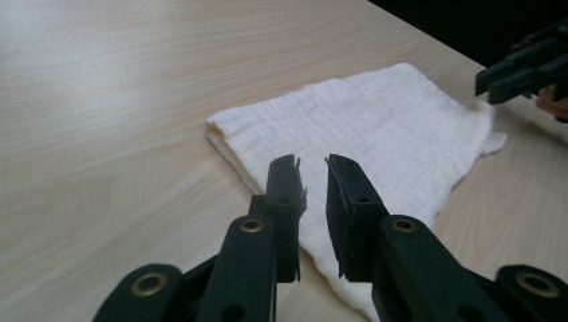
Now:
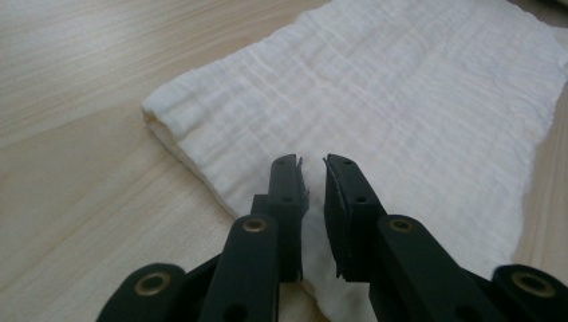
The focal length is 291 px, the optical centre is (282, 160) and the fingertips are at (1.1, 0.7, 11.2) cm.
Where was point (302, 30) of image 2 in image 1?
[305, 94]
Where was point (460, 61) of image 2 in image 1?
[409, 128]
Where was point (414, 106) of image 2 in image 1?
[372, 148]
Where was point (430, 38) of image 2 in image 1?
[391, 111]
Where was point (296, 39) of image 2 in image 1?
[301, 99]
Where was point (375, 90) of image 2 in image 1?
[347, 135]
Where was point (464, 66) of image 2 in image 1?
[411, 131]
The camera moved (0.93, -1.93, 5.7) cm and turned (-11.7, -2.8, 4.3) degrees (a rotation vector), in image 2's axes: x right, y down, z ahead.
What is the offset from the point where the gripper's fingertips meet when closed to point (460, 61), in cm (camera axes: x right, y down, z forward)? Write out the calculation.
Same point in image 1: (409, 128)
Lens distortion: small
Corrected for the turn = (409, 128) rotated by (11.7, 2.8, -4.3) degrees = (428, 53)
Parallax in x = 428 - 460 = -32 px
Pixels from centre = 428 - 282 = 146 px
Depth = (focal length * move right - pixels from centre * move ahead) / parallax = (291 * 0.93 - 146 * 5.7) / (-32) = (270.63 - 832.2) / (-32) = -561.57 / (-32) = 17.5 cm
Right of the camera = (x - centre x) * depth / focal length = (460 - 282) * 17.5 / 291 = 10.7 cm
Down from the camera = (y - centre y) * depth / focal length = (61 - 160) * 17.5 / 291 = -6.0 cm
Offset = (right, down, depth) - fingertips = (10.7, -6.0, 17.5) - (1.1, 0.7, 11.2) = (9.6, -6.7, 6.3) cm
Between the fingers? no
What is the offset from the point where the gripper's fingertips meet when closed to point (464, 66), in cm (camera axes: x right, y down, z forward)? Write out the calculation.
Same point in image 1: (411, 131)
Lens distortion: small
Corrected for the turn = (411, 131) rotated by (11.7, 2.8, -4.3) degrees = (430, 56)
Parallax in x = 430 - 464 = -34 px
Pixels from centre = 430 - 282 = 148 px
Depth = (focal length * move right - pixels from centre * move ahead) / parallax = (291 * 0.93 - 148 * 5.7) / (-34) = (270.63 - 843.6) / (-34) = -572.97 / (-34) = 16.9 cm
Right of the camera = (x - centre x) * depth / focal length = (464 - 282) * 16.9 / 291 = 10.6 cm
Down from the camera = (y - centre y) * depth / focal length = (66 - 160) * 16.9 / 291 = -5.5 cm
Offset = (right, down, depth) - fingertips = (10.6, -5.5, 16.9) - (1.1, 0.7, 11.2) = (9.5, -6.2, 5.7) cm
Between the fingers? no
